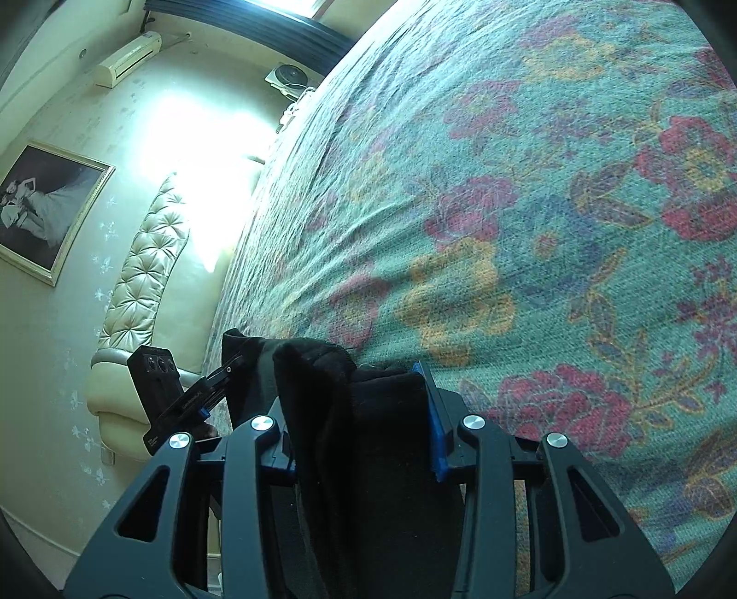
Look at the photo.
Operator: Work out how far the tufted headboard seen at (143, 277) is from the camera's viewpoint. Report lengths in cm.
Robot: 101.2 centimetres.
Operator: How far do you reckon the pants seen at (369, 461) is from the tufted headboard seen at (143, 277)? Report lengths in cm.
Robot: 139.8 centimetres.
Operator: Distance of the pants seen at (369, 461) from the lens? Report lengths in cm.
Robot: 8.8 centimetres.
